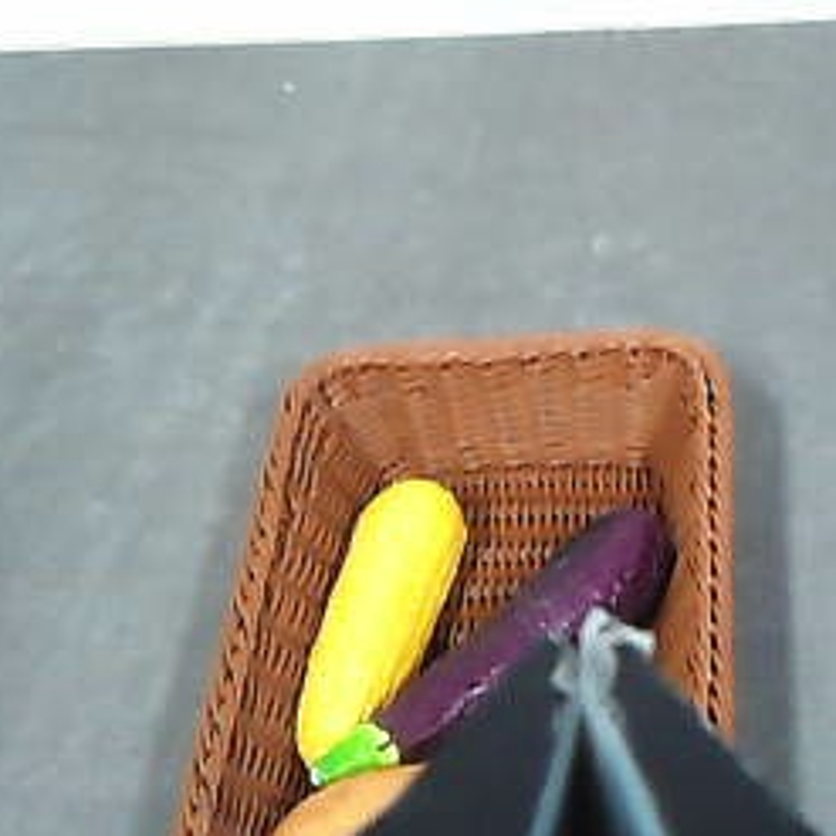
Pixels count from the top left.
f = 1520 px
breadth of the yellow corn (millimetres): 41
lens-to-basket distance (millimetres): 667
